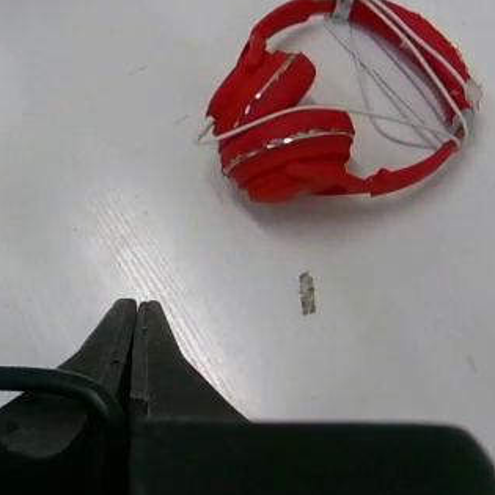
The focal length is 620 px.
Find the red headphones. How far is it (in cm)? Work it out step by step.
Pixel: (285, 148)
Edges: (243, 52), (437, 168)
Apparent size = √((437 − 243)² + (168 − 52)²) = 226 px
Actual size ≈ 15.8 cm
Depth = focal length × actual size ÷ apparent size = 620 × 15.8 ÷ 226 = 43.3 cm
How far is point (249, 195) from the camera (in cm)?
44.1
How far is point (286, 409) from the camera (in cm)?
41.1
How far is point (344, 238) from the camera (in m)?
0.449
